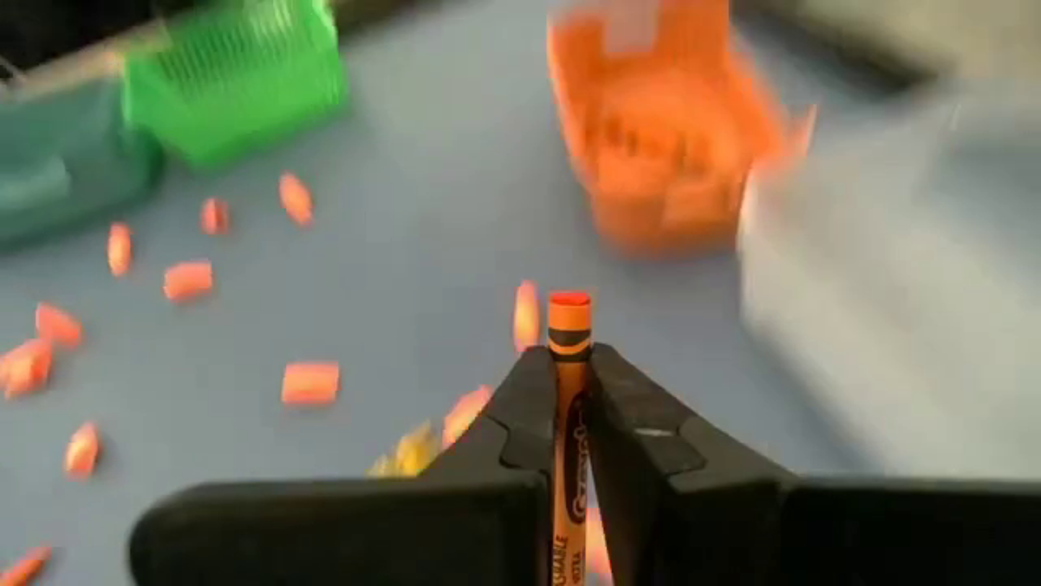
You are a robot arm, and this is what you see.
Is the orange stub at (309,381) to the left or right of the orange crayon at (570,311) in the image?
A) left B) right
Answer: A
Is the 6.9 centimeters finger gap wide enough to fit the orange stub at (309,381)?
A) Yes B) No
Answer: A
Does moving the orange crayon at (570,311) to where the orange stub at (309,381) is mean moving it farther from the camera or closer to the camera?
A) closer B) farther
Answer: B
